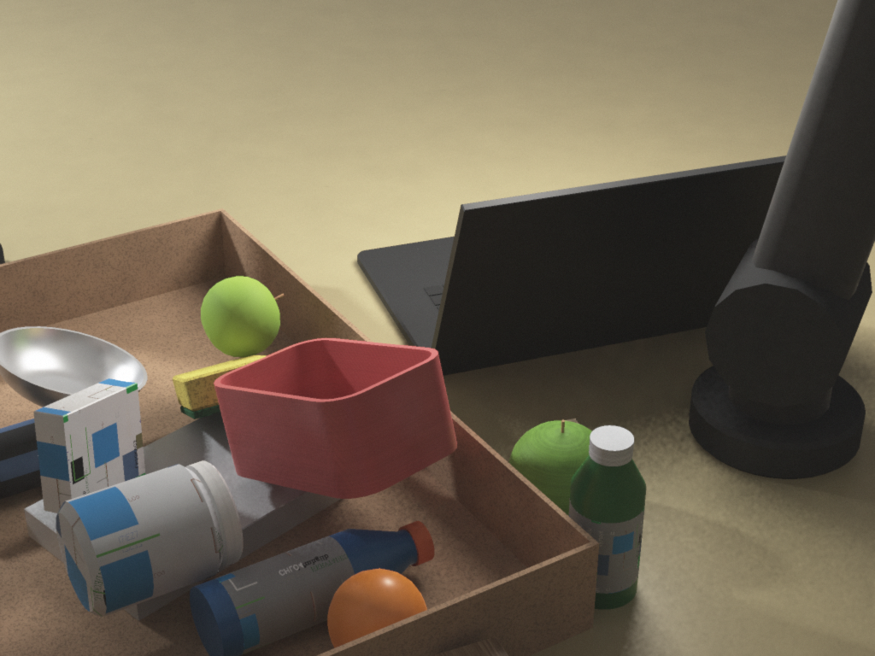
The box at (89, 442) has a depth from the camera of one hundred seven centimetres.
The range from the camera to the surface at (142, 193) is one hundred sixty-four centimetres.
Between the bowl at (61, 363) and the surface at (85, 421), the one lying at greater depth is the bowl at (61, 363).
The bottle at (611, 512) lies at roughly one hundred one centimetres from the camera.
